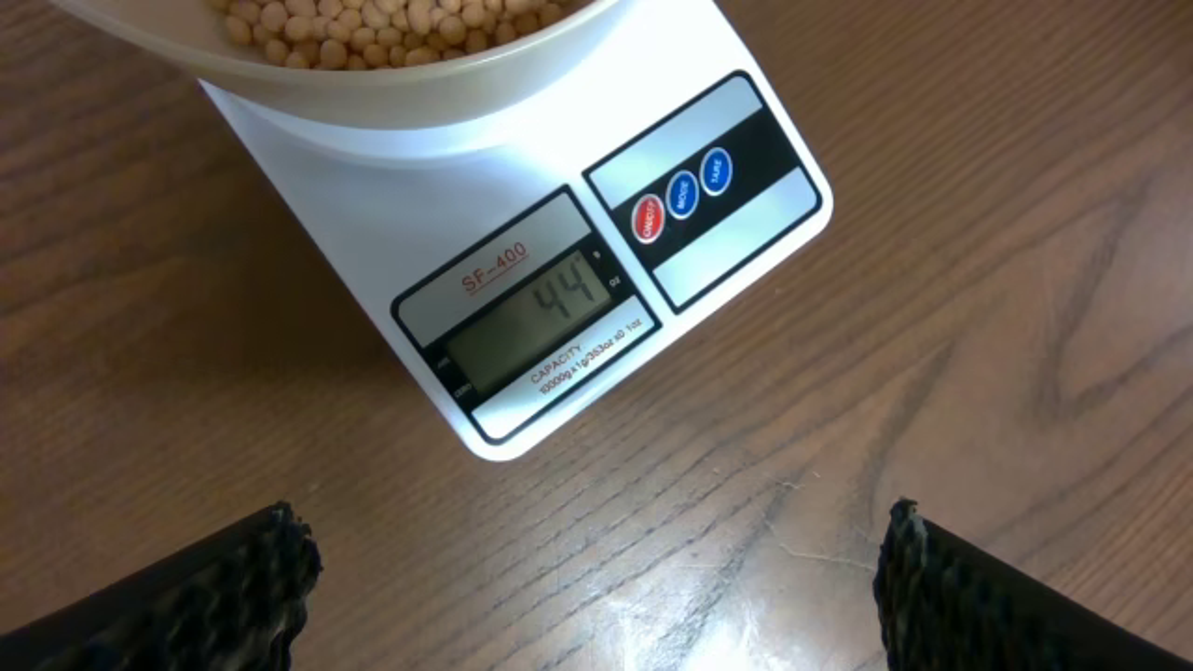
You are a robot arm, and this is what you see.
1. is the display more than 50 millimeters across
No.
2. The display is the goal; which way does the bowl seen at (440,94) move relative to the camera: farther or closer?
Farther.
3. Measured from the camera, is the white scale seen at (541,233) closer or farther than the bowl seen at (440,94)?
Farther.
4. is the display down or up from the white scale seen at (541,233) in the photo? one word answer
Down.
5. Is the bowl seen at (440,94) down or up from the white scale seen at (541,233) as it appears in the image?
Up.
